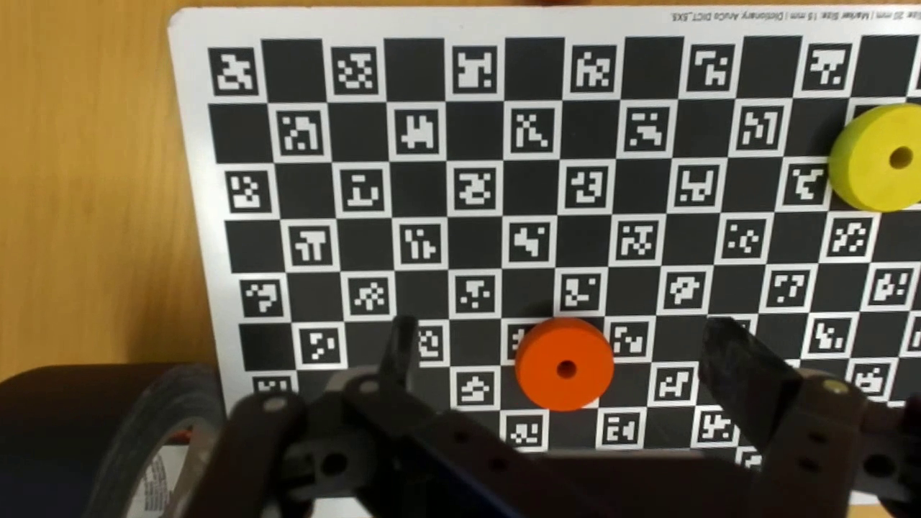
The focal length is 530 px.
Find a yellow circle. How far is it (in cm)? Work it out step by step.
Pixel: (882, 159)
Edge pixels: (874, 108), (874, 211)
Span in the image = 211 − 108 = 103 px
True span ≈ 3.4 cm
Depth = focal length × true span ÷ span in the image = 530 × 3.4 ÷ 103 = 17.5 cm
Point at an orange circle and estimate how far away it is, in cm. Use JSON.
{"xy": [564, 365], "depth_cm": 20.2}
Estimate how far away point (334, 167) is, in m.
0.183
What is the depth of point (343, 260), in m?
0.192
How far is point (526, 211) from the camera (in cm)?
18.9
